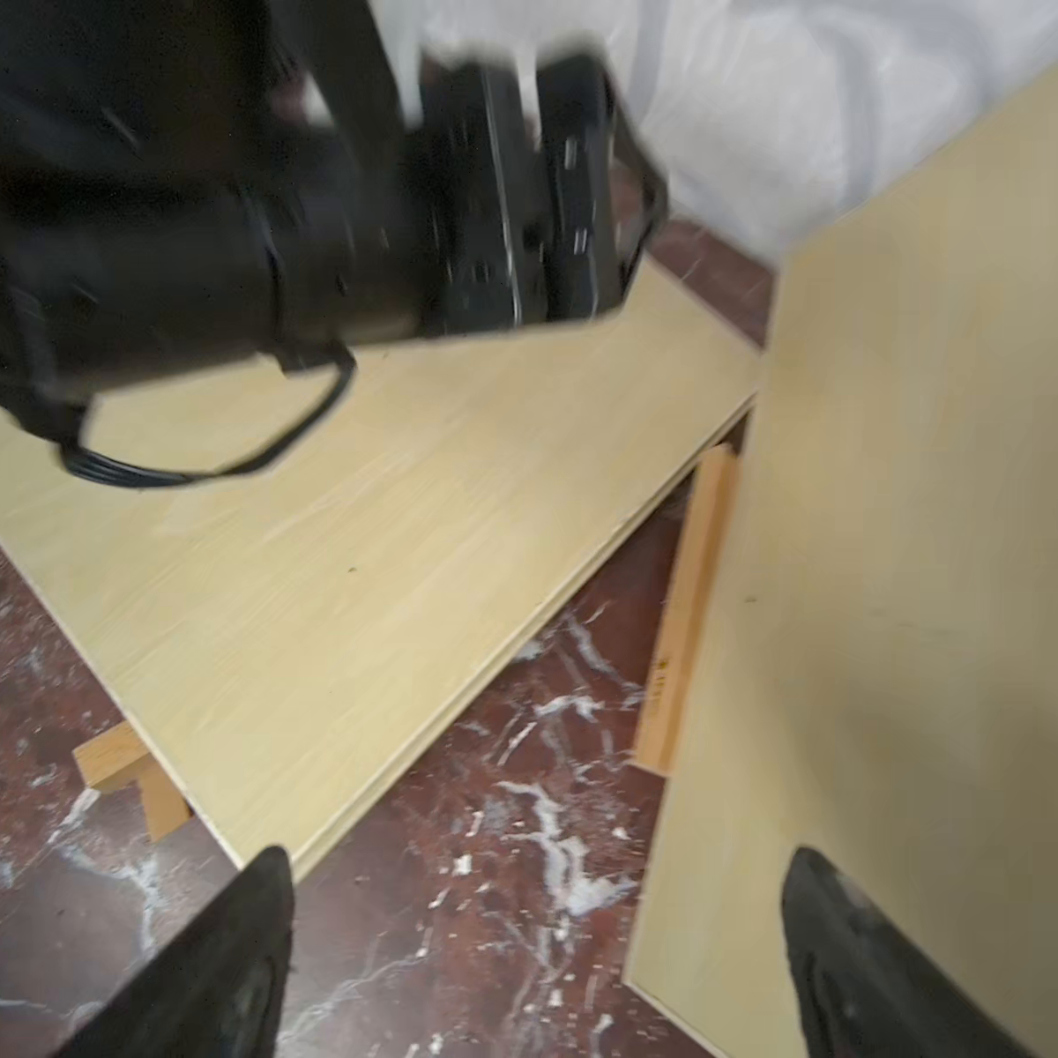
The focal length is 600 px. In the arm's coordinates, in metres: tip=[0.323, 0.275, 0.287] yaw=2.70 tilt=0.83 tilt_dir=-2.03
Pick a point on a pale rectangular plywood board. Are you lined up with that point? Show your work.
Pale rectangular plywood board: at (291, 614)
Where the gripper would land if lowered straight down: (526, 802)
Error right in the picture: about -0.124 m
Error up in the picture: about 0.085 m
Picture right, in the arm's axes = (cos(yaw), sin(yaw)) = (cos(2.70), sin(2.70)) = (-0.904, 0.427)
Picture up, in the arm's axes = (-sin(yaw), cos(yaw)) = (-0.427, -0.904)
Move = error right * picture right + error up * picture up = -0.124 * (-0.904, 0.427) + 0.085 * (-0.427, -0.904) = (0.076, -0.130) m
Goal = tip + move = (0.323, 0.275) + (0.076, -0.130) = (0.399, 0.145) m
Length of the move = sqrt(0.076^2 + (-0.130)^2) = 0.151 m
Lined up (within 0.02 m)? 0.151 >= 0.02, so no
